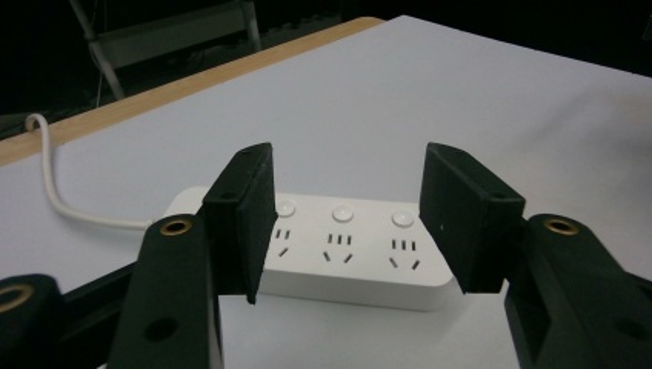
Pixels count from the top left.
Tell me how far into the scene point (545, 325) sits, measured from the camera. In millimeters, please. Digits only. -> 70
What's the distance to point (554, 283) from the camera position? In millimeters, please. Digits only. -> 61
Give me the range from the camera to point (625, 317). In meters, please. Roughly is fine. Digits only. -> 0.05
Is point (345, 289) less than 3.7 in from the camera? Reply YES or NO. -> NO.
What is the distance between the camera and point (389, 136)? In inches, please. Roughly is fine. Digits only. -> 14
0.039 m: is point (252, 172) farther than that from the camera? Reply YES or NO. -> YES.
